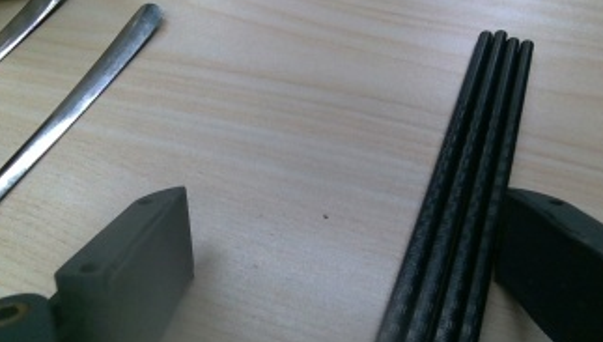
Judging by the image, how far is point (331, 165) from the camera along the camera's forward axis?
0.390ft

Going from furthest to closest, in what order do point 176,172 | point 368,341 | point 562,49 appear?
point 562,49 > point 176,172 > point 368,341

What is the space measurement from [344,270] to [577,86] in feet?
0.332

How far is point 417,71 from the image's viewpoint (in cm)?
13.7

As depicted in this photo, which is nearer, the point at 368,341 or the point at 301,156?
the point at 368,341

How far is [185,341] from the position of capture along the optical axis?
0.310 feet

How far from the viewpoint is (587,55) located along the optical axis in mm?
140

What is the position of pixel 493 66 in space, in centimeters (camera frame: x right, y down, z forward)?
(6.4, -3.5, 13.5)

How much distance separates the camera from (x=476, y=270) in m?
0.099

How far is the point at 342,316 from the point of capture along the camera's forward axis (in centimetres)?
9.7

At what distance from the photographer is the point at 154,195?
0.271ft

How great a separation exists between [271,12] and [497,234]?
0.360 ft

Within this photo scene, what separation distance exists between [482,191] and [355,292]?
45 mm

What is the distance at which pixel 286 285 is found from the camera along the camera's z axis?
0.101m

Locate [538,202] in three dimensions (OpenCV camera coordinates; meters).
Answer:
(0.047, 0.006, 0.078)

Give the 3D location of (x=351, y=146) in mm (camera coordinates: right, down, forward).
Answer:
(15, -7, 122)

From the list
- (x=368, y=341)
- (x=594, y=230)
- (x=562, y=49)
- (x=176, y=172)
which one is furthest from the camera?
(x=562, y=49)

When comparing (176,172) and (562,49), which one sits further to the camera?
(562,49)

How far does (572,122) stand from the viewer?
0.125 m

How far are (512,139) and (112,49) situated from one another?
0.135m

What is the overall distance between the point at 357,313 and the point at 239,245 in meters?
0.035

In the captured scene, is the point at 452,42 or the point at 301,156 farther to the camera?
the point at 452,42

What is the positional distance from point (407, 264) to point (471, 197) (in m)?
0.027
